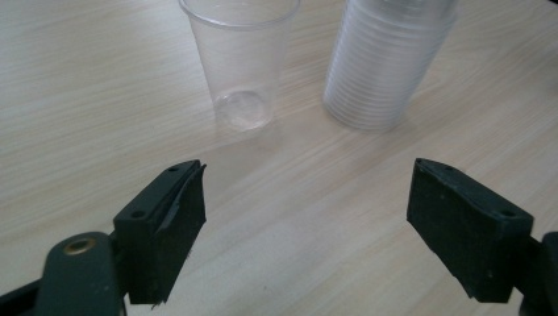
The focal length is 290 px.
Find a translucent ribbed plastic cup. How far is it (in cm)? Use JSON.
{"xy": [394, 30], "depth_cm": 17.0}
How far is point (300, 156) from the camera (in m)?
0.217
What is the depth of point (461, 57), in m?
0.318
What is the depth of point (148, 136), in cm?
21.6
